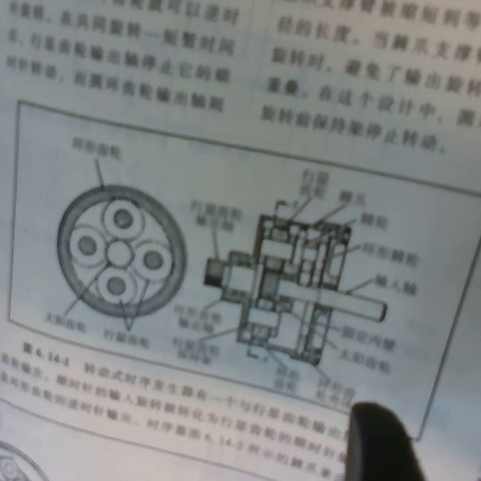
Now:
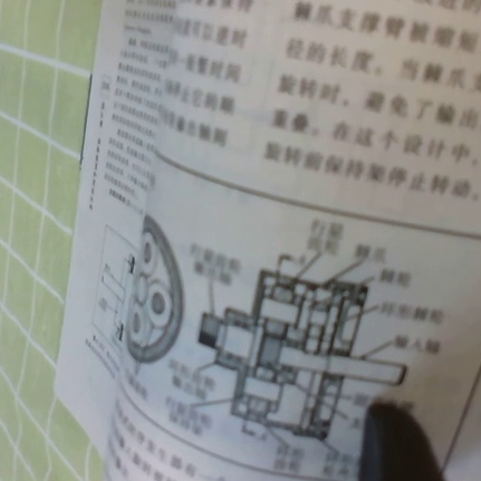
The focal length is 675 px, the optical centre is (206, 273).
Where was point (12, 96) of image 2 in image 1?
out of view
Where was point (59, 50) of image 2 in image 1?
out of view
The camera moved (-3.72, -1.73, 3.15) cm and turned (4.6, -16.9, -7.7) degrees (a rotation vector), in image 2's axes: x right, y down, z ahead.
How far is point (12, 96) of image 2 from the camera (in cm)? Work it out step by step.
Match in image 1: out of view, so can't triangulate
Depth: about 40.8 cm
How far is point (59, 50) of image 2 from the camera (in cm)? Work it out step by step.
Match in image 1: out of view, so can't triangulate
Depth: about 34.8 cm
